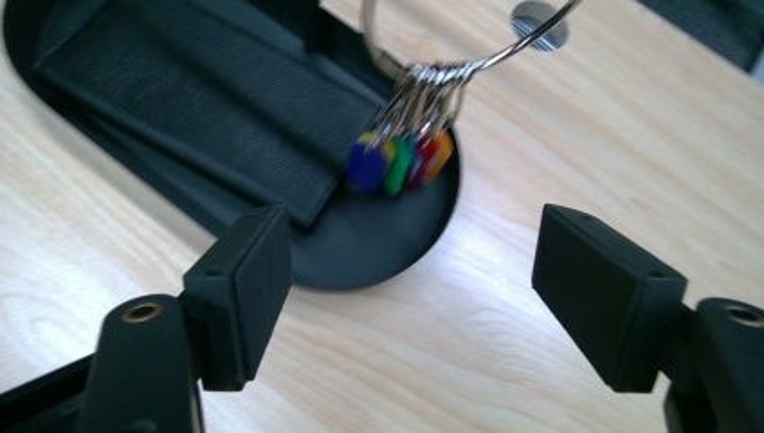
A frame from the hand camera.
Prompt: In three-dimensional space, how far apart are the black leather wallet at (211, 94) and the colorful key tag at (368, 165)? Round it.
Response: 4 in.

